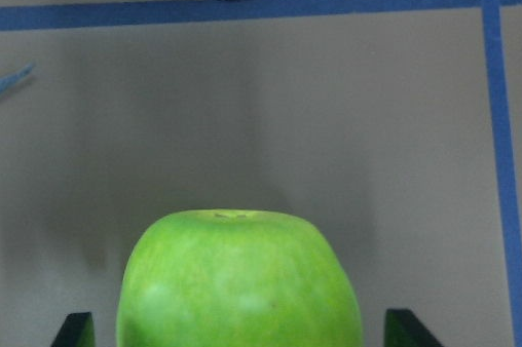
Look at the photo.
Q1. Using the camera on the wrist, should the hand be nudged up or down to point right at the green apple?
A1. up

